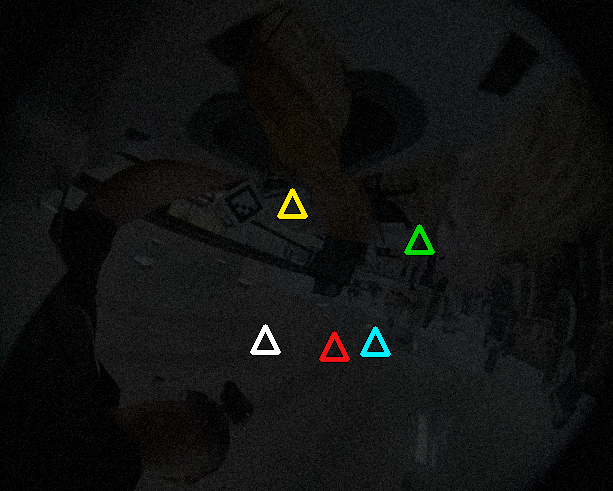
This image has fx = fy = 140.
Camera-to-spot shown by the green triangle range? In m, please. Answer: 1.87 m
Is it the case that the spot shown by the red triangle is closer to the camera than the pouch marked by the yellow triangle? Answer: nope
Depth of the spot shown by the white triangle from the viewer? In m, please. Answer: 3.93 m
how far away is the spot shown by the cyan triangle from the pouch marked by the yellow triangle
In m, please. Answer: 3.97 m
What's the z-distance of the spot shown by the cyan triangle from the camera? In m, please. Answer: 3.01 m
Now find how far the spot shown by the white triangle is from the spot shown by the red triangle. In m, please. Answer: 2.09 m
